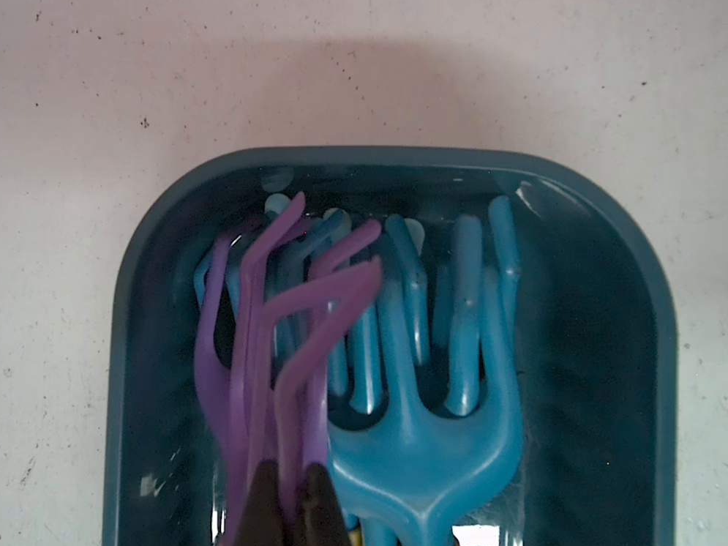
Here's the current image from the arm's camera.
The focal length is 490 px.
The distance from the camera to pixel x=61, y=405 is 21.3 cm.
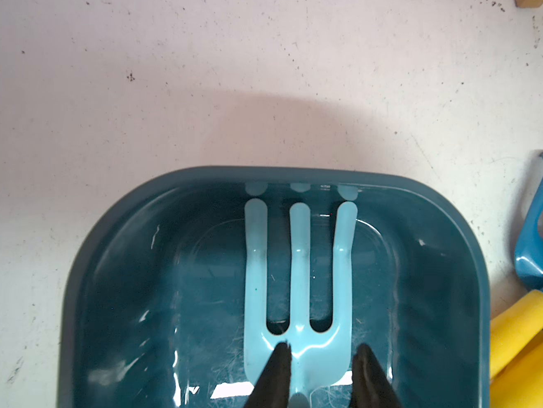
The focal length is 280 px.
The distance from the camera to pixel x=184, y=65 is 17.3 cm.
